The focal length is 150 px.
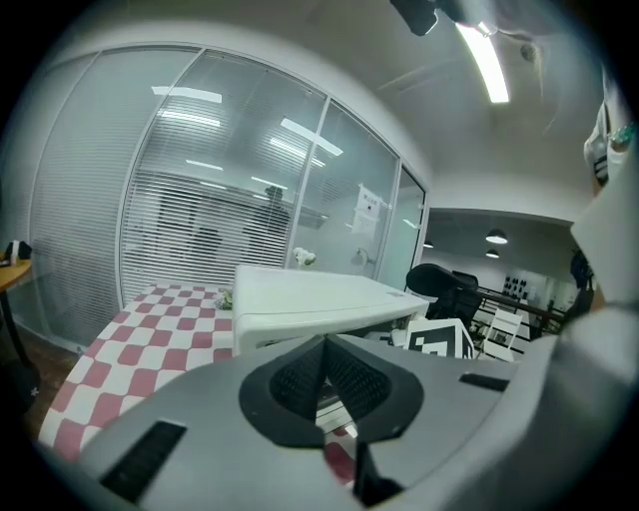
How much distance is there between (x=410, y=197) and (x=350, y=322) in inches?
85.00

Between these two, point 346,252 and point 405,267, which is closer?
point 346,252

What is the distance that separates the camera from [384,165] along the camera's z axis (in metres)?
1.360

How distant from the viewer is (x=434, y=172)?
1959 mm

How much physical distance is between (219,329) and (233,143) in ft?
3.191

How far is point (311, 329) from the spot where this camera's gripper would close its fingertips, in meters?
0.052

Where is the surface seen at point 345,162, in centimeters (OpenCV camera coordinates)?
(20.8, -77.5, 111.0)

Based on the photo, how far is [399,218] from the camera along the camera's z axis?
167.8cm

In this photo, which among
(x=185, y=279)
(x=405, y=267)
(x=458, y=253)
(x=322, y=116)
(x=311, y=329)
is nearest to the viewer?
(x=311, y=329)

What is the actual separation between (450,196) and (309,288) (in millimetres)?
2711

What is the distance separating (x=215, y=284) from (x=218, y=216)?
1.328 ft

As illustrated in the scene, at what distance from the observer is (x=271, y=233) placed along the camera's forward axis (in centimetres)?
92.8

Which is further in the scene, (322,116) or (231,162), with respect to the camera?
(322,116)

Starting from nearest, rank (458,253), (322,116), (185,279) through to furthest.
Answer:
1. (185,279)
2. (322,116)
3. (458,253)

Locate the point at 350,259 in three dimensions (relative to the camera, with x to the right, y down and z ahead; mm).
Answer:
(273, 33, 1337)

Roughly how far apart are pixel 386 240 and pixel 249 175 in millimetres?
1384

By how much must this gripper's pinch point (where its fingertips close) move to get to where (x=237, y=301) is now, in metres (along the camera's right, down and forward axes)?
(-0.108, 0.001, 0.054)

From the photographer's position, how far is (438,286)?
46.8cm

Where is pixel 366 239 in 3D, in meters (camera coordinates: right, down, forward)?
(0.442, -0.166, 1.395)

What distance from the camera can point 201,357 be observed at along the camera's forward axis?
295 mm

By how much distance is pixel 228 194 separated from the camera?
2.458ft

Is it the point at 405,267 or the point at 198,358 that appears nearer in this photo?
the point at 198,358

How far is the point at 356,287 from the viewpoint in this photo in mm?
343

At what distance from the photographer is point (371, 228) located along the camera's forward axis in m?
1.404

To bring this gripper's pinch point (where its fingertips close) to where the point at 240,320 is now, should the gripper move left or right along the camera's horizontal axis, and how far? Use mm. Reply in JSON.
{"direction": "left", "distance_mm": 84}

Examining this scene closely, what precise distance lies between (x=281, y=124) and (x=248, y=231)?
0.752 meters

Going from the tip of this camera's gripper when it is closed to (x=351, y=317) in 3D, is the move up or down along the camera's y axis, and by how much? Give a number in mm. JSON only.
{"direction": "down", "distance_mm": 26}
